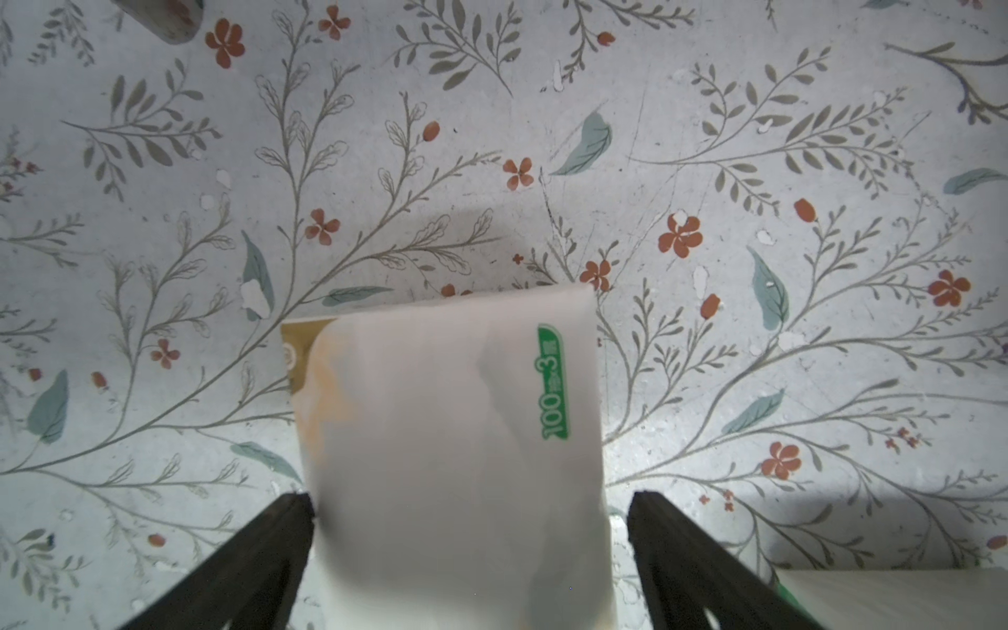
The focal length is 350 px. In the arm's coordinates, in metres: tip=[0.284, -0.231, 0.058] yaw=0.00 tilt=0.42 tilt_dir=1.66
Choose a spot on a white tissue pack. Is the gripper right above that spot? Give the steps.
White tissue pack: at (446, 395)
Where the gripper would land: (480, 511)
Gap right in the image ≈ -0.009 m
Gap up in the image ≈ 0.031 m
Image right, in the arm's axes = (cos(yaw), sin(yaw)) = (cos(0.00), sin(0.00)) = (1.000, 0.000)
Image up, in the arm's axes = (-sin(yaw), cos(yaw)) = (0.000, 1.000)
Move = gap right · image right + gap up · image up = -0.009 · (1.000, 0.000) + 0.031 · (0.000, 1.000) = (-0.009, 0.031) m
Target = tip + move = (0.284, -0.231) + (-0.009, 0.031) = (0.275, -0.200) m
Length of the move = √((-0.009)² + 0.031²) = 0.032 m
Lined up (within 0.02 m)? 0.032 ≥ 0.02, so no
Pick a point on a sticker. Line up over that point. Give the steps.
Sticker: at (551, 346)
Where the gripper would land: (480, 511)
Gap right in the image ≈ 0.018 m
Gap up in the image ≈ 0.042 m
Image right, in the arm's axes = (cos(yaw), sin(yaw)) = (cos(0.00), sin(0.00)) = (1.000, 0.000)
Image up, in the arm's axes = (-sin(yaw), cos(yaw)) = (0.000, 1.000)
Move = gap right · image right + gap up · image up = 0.018 · (1.000, 0.000) + 0.042 · (0.000, 1.000) = (0.018, 0.042) m
Target = tip + move = (0.284, -0.231) + (0.018, 0.042) = (0.302, -0.189) m
Length of the move = √(0.018² + 0.042²) = 0.046 m
Lined up before the move (within 0.02 m)? 0.046 ≥ 0.02, so no
